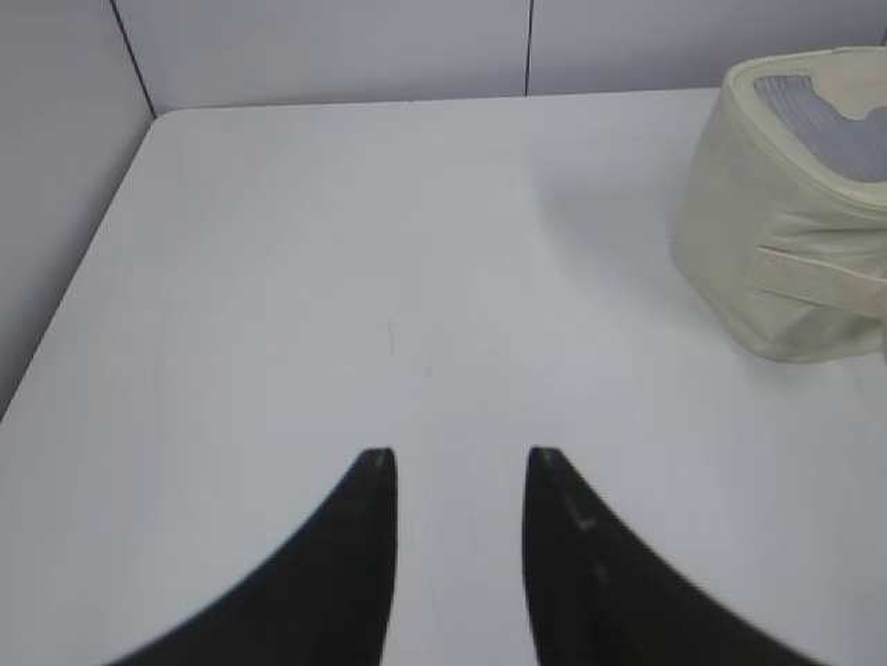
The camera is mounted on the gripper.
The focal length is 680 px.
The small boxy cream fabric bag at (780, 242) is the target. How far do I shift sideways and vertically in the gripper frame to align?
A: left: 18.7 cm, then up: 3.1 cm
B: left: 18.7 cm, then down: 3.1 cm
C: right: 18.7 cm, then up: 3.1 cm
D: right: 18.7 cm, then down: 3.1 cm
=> D
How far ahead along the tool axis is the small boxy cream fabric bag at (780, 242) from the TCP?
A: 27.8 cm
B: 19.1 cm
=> A
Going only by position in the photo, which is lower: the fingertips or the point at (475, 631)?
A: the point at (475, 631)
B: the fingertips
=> A
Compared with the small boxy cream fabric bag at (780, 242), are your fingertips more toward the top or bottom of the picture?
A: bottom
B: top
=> A
